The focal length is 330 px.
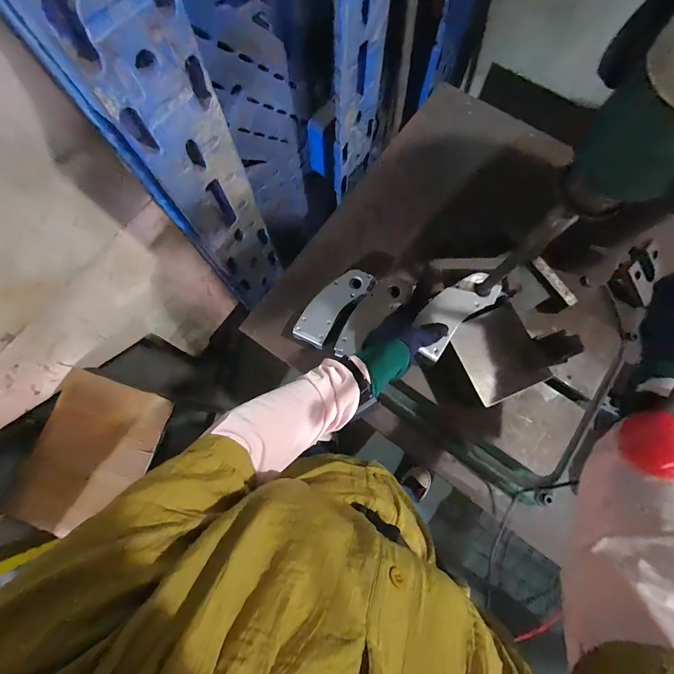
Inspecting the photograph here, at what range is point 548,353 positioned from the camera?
0.480 metres

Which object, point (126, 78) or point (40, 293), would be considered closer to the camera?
point (126, 78)

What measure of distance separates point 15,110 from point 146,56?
24.0cm

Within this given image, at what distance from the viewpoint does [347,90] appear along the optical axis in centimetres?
70.2

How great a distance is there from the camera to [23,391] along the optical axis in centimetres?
70.7

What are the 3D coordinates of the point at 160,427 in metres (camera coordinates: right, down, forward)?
(-0.413, 0.211, 0.773)

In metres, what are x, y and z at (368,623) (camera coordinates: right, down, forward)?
(0.019, 0.170, 0.196)

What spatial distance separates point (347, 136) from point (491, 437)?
2.474ft

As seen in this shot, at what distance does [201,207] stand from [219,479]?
19.40 inches

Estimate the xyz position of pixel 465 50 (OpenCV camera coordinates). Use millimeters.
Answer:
(422, -942, 1083)

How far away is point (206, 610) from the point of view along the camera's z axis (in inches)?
6.93

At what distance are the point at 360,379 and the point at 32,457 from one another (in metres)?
0.818

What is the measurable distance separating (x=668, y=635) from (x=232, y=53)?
87.4 cm

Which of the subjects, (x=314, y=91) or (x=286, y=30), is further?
(x=314, y=91)

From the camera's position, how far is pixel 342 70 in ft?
2.142

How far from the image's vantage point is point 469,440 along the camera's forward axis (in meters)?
0.577

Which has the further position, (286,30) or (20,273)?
(286,30)

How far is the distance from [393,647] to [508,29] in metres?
1.534

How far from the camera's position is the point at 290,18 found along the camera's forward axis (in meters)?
0.626

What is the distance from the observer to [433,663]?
19.6 centimetres

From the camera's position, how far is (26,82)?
17.83 inches

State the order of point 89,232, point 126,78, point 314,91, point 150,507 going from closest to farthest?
point 150,507, point 126,78, point 89,232, point 314,91

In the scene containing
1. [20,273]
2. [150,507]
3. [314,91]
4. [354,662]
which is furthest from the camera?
[314,91]
